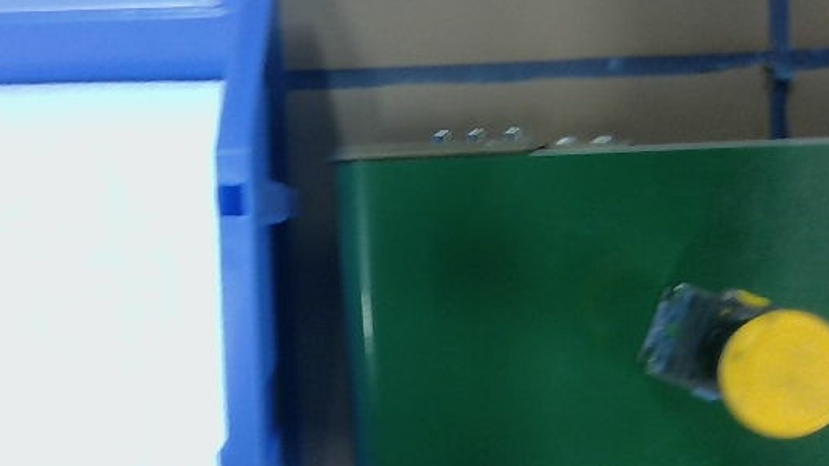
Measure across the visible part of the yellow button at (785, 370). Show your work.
True size ≈ 4.0 cm
Edges: (785, 310), (785, 437)
Size in the image = 437 − 310 = 127 px
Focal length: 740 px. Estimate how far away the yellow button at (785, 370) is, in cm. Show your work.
Distance from the camera = focal length × true size ÷ size in the image = 740 × 4.0 ÷ 127 = 23.3 cm
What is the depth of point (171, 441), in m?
0.348
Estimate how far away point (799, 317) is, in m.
0.236
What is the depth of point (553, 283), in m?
0.297
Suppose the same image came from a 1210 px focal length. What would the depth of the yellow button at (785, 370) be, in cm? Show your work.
Distance from the camera = focal length × true size ÷ size in the image = 1210 × 4.0 ÷ 127 = 38.1 cm
